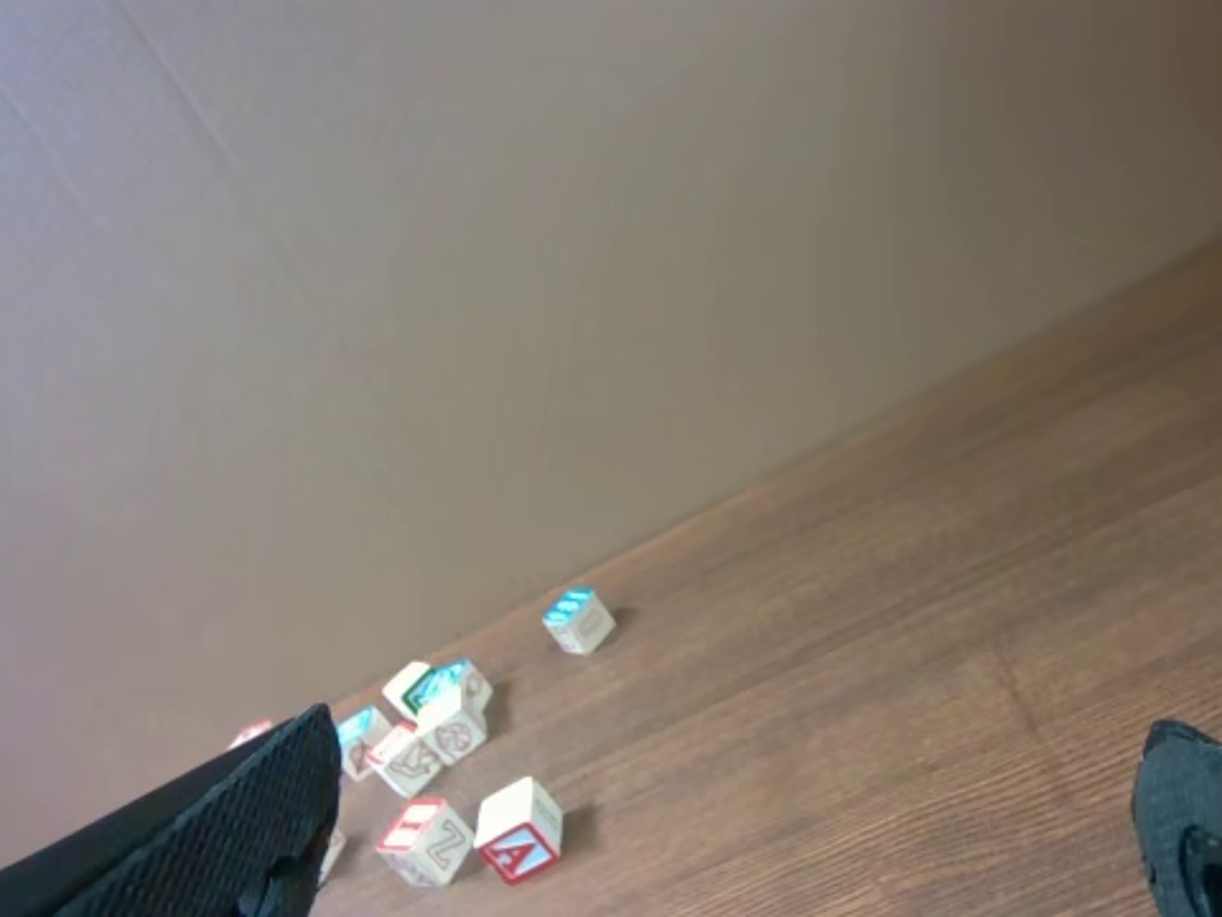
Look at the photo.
> Verify: width of the red-faced cube at [523, 818] > 2.2 centimeters?
Yes.
> Estimate how far from the lens the red-faced cube at [523, 818] is. (in cm) Leave out the unit.
37.7
> How much distance lies between the blue-faced cube at [579, 622] and the red-faced cube at [523, 818], point to point? (in cm) Leave out the unit.
17.2
